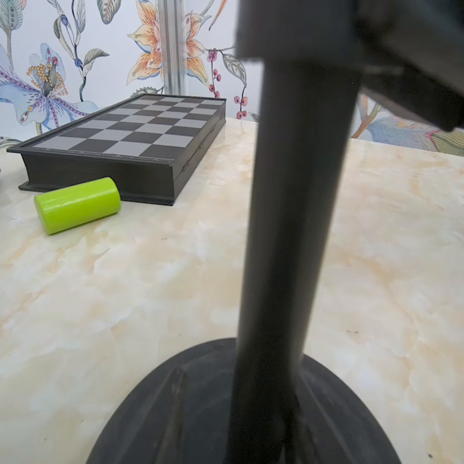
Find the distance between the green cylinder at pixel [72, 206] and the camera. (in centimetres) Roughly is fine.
Estimated at 23 cm.
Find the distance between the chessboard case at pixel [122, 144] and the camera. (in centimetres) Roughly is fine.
Estimated at 30 cm.
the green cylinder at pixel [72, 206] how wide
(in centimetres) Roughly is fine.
roughly 3 cm
